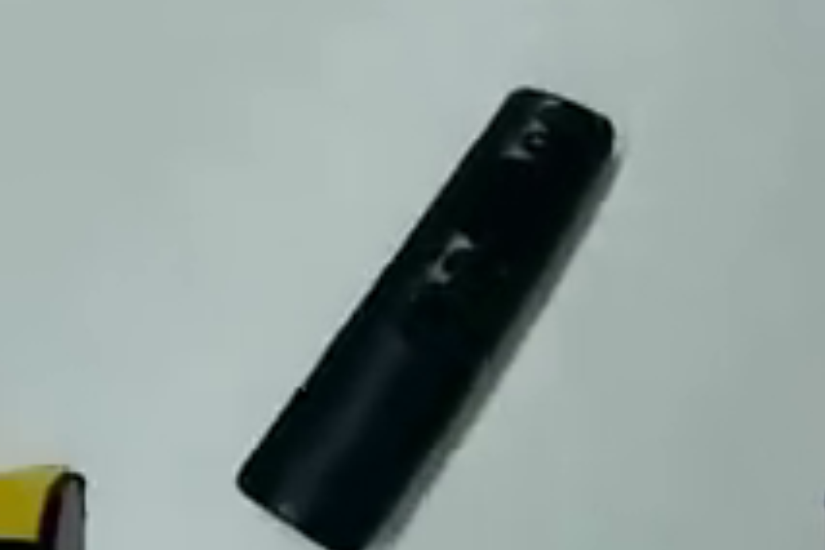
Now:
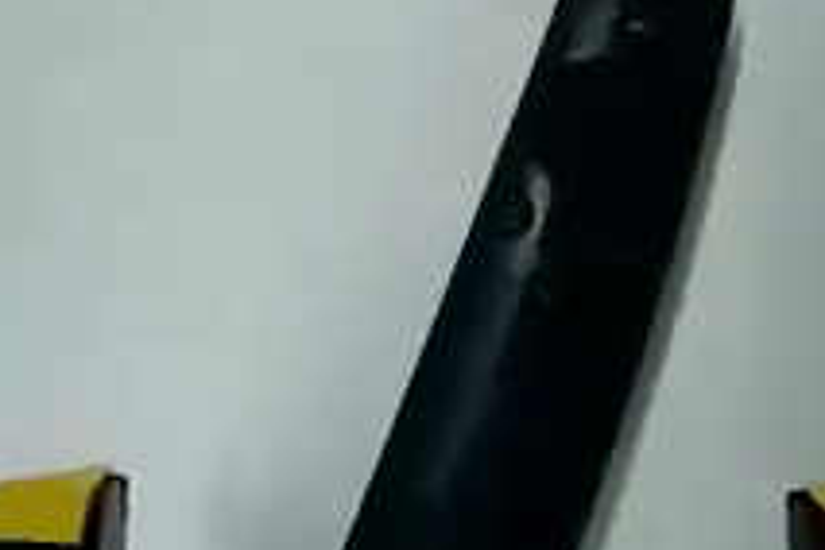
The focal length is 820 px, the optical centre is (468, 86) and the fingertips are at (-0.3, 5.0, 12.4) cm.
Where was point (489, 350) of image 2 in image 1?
[401, 323]
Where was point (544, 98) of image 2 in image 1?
[469, 178]
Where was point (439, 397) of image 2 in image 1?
[358, 350]
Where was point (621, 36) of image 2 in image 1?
[529, 147]
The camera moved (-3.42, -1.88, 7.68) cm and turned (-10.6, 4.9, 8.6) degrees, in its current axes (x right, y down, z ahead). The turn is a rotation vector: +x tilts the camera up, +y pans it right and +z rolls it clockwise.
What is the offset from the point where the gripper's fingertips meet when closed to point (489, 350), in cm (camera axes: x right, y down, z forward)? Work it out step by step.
In image 1: (401, 323)
Lens distortion: small
Corrected for the turn = (401, 323) rotated by (10.6, -4.9, -8.6) degrees = (358, 179)
Shift in y = 179 - 350 = -171 px
Pixels from centre = 179 - 86 = 93 px
Depth = (focal length × move down - pixels from centre × move ahead) / shift = (820 × (-1.88) - 93 × 7.68) / (-171) = (-1541.6 - 714.24) / (-171) = -2255.84 / (-171) = 13.2 cm
Right of the camera ≈ 0.4 cm
Down from the camera ≈ 4.4 cm
From the fingertips = (right, down, depth) - fingertips = (0.4, 4.4, 13.2) - (-0.3, 5.0, 12.4) = (0.7, -0.6, 0.8) cm
Is that point where the fingertips would close? maybe
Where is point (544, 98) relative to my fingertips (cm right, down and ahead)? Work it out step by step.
In image 1: (469, 178)
Lens distortion: small
Corrected for the turn = (469, 178) rotated by (10.6, -4.9, -8.6) degrees = (401, 30)
Shift in x = 401 - 544 = -143 px
Pixels from centre = 401 - 468 = -67 px
Depth = (focal length × move right - pixels from centre × move ahead) / shift = (820 × (-3.42) - (-67) × 7.68) / (-143) = (-2804.4 - (-514.56)) / (-143) = -2289.84 / (-143) = 16.0 cm
Right of the camera = (x - centre x) × depth / focal length = (544 - 468) × 16.0 / 820 = 1.5 cm
Down from the camera = (y - centre y) × depth / focal length = (98 - 86) × 16.0 / 820 = 0.2 cm
From the fingertips = (right, down, depth) - fingertips = (1.5, 0.2, 16.0) - (-0.3, 5.0, 12.4) = (1.8, -4.8, 3.6) cm
Is that point where the fingertips would close? no
